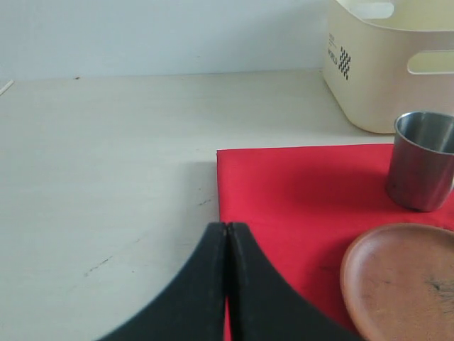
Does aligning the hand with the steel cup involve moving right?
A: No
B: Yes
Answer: B
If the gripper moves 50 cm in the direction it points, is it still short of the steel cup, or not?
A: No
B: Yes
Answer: A
